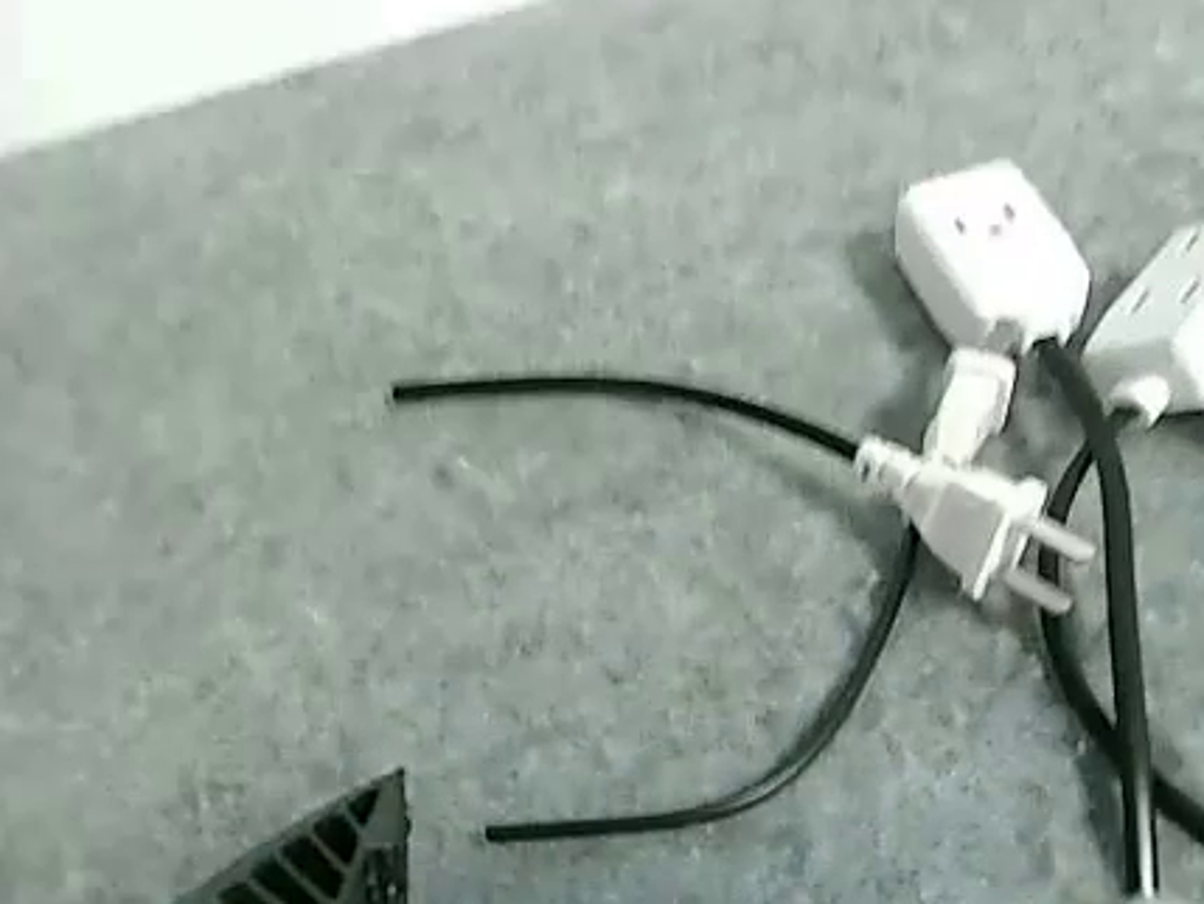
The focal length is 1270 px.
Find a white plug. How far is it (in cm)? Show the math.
Position in the image: (972, 517)
Endpoints: (957, 575), (984, 469)
Apparent span = sqrt((984 - 957)^2 + (575 - 469)^2) = 109 px
Physical span: about 2.2 cm
Distance = focal length * physical span / apparent span = 1270 * 2.2 / 109 = 25.6 cm
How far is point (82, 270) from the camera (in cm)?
37.0
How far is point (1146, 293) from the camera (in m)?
0.267
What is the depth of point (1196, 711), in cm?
23.3
